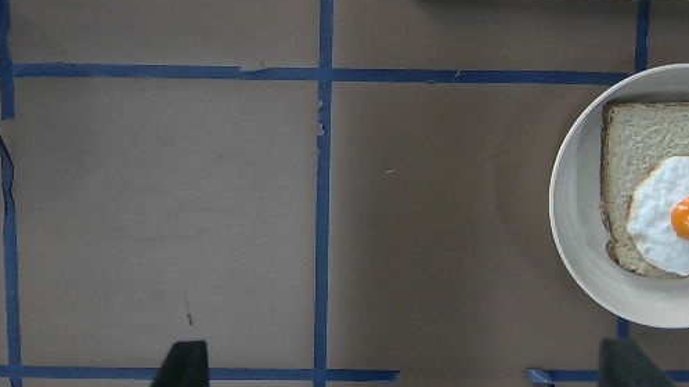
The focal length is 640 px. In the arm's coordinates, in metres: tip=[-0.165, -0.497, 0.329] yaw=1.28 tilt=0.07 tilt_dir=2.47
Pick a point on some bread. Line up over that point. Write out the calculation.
Bread: pixel (644, 134)
Going straight down, the gripper lands at: (357, 179)
Gap right in the image ≈ 0.211 m
Gap up in the image ≈ 0.031 m
Image right, in the arm's axes = (cos(yaw), sin(yaw)) = (cos(1.28), sin(1.28)) = (0.287, 0.958)
Image up, in the arm's axes = (-sin(yaw), cos(yaw)) = (-0.958, 0.287)
Move = gap right × image right + gap up × image up = 0.211 × (0.287, 0.958) + 0.031 × (-0.958, 0.287) = (0.031, 0.211) m
Target = tip + move = (-0.165, -0.497) + (0.031, 0.211) = (-0.134, -0.286) m
Length of the move = √(0.031² + 0.211²) = 0.213 m
Already lined up (within 0.02 m)? 0.213 ≥ 0.02, so no
